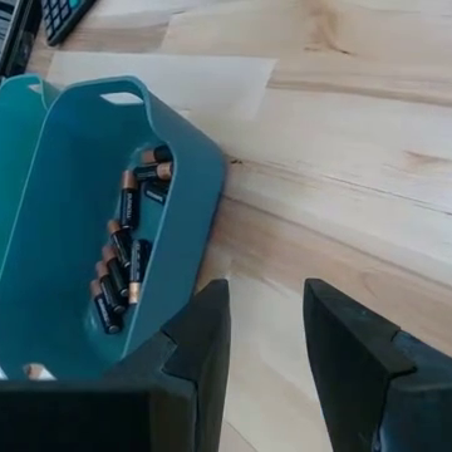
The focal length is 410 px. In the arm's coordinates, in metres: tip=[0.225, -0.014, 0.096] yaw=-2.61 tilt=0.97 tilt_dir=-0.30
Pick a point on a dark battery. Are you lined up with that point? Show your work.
Dark battery: at (112, 322)
Spot straight below the gripper: (412, 321)
Error right in the image ≈ -0.217 m
Error up in the image ≈ 0.010 m
Image right, in the arm's axes = (cos(yaw), sin(yaw)) = (cos(-2.61), sin(-2.61)) = (-0.862, -0.507)
Image up, in the arm's axes = (-sin(yaw), cos(yaw)) = (0.507, -0.862)
Move = error right × image right + error up × image up = -0.217 × (-0.862, -0.507) + 0.010 × (0.507, -0.862) = (0.192, 0.101) m
New position = tip + move = (0.225, -0.014) + (0.192, 0.101) = (0.417, 0.087) m
Distance to move = √(0.192² + 0.101²) = 0.217 m
Lined up (within 0.02 m)? 0.217 ≥ 0.02, so no
